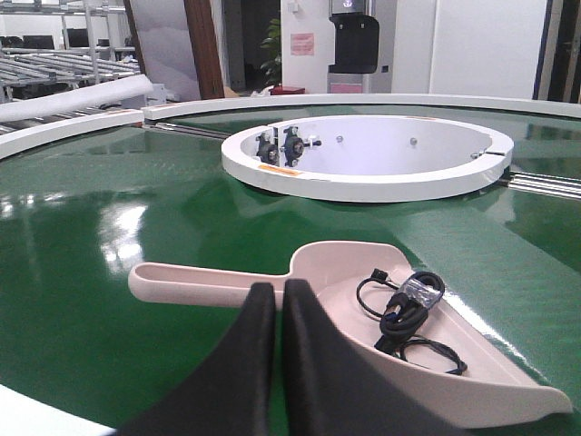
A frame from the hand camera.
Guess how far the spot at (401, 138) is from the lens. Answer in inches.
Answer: 47.5in
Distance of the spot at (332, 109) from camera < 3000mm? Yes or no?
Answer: Yes
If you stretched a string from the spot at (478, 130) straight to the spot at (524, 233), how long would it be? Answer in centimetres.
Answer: 48.9cm
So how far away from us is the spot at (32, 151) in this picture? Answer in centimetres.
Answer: 107.1cm
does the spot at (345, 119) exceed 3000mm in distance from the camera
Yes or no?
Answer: No
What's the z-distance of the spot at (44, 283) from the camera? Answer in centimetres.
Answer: 49.2cm
